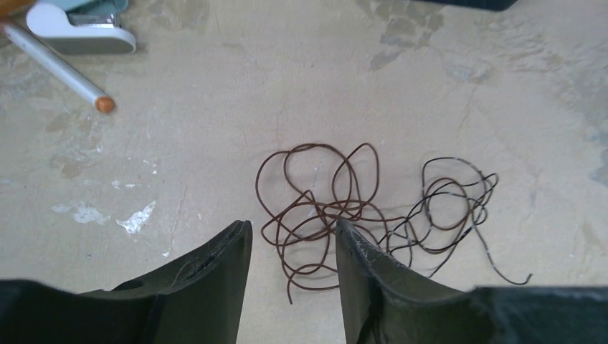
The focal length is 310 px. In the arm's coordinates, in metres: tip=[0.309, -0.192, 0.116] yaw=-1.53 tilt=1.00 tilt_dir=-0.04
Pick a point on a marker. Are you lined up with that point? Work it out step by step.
Marker: pixel (19, 37)
Going straight down, the gripper lands at: (282, 227)
Offset right in the picture ≈ -0.198 m
Offset up in the picture ≈ 0.140 m
Picture right, in the arm's axes = (cos(yaw), sin(yaw)) = (cos(-1.53), sin(-1.53)) = (0.041, -0.999)
Picture up, in the arm's axes = (-sin(yaw), cos(yaw)) = (0.999, 0.041)
Move = offset right · picture right + offset up · picture up = -0.198 · (0.041, -0.999) + 0.140 · (0.999, 0.041) = (0.132, 0.204) m
Goal = tip + move = (0.309, -0.192) + (0.132, 0.204) = (0.441, 0.012) m
Length of the move = √(0.132² + 0.204²) = 0.243 m
Lined up (within 0.02 m)? 0.243 ≥ 0.02, so no
